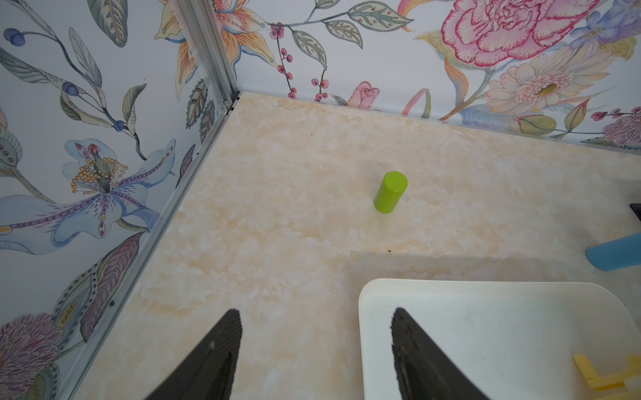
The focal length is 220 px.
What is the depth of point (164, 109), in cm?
34.3
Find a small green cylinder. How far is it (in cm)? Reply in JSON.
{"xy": [392, 188], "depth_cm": 27.2}
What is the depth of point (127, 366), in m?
0.23
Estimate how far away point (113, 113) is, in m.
0.27
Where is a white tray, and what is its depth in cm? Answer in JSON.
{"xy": [510, 331], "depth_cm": 24.9}
